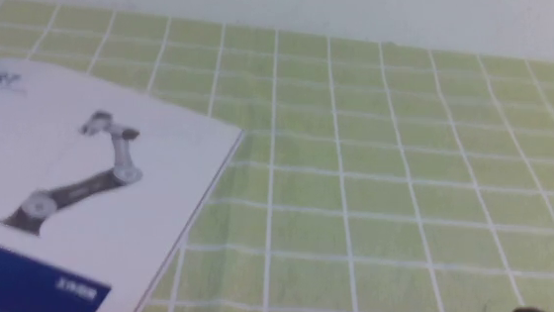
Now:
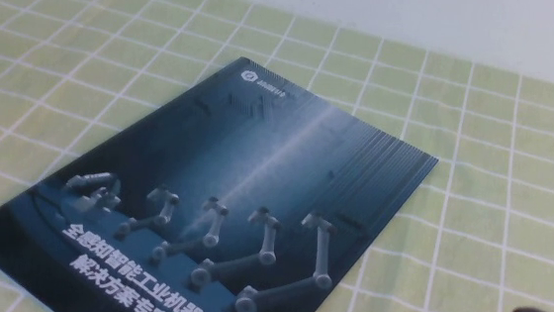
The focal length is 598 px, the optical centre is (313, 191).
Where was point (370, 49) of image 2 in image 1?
[157, 29]
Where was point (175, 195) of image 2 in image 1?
out of view
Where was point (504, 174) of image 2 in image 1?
[330, 138]
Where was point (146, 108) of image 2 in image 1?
out of view
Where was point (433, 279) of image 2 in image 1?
[270, 268]
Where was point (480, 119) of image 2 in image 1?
[294, 85]
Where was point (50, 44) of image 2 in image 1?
out of view
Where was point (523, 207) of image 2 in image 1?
[358, 167]
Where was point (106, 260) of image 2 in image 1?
out of view
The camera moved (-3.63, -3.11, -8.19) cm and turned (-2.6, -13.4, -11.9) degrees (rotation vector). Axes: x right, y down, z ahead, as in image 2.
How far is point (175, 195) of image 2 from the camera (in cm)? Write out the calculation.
Match in image 1: out of view, so can't triangulate
Estimated depth ~ 43.2 cm
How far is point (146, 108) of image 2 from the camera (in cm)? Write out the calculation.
Match in image 1: out of view, so can't triangulate
Estimated depth ~ 49.3 cm
